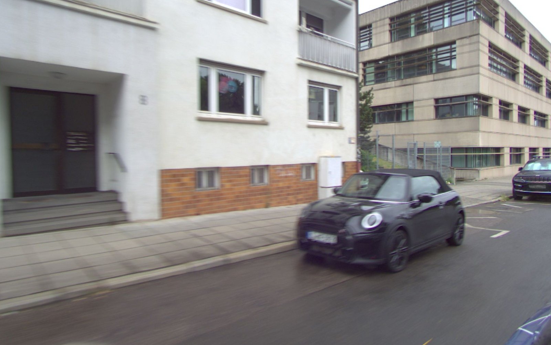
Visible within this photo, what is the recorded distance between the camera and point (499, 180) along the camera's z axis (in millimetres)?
26974

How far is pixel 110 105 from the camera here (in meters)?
7.63

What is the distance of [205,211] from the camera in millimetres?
8284

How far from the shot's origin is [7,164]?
252 inches

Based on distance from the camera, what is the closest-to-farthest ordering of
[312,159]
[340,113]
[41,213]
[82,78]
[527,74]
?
[41,213] → [82,78] → [312,159] → [340,113] → [527,74]

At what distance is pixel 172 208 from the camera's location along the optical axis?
7.68 m

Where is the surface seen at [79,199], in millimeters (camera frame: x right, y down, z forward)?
(-4000, 539, 6788)

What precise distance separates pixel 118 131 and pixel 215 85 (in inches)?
103

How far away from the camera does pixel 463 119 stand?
29317 millimetres

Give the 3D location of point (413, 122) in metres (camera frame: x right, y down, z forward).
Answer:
(12.71, -4.47, 32.31)

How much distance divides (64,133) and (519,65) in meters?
43.2

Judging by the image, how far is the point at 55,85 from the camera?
22.7 ft

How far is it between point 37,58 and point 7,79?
1251 millimetres

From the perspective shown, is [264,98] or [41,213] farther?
[264,98]

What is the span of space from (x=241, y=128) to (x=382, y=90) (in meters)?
28.6

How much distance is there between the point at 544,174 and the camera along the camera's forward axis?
49.0 ft

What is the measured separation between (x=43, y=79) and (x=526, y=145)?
1786 inches

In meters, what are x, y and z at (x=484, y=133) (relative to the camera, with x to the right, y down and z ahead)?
(16.77, -3.02, 28.65)

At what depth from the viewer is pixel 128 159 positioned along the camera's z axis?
694cm

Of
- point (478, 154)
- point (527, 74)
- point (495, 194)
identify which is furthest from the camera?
point (527, 74)

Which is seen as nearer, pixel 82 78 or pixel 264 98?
pixel 82 78

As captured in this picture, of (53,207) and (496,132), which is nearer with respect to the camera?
(53,207)

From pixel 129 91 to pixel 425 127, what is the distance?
97.7 feet
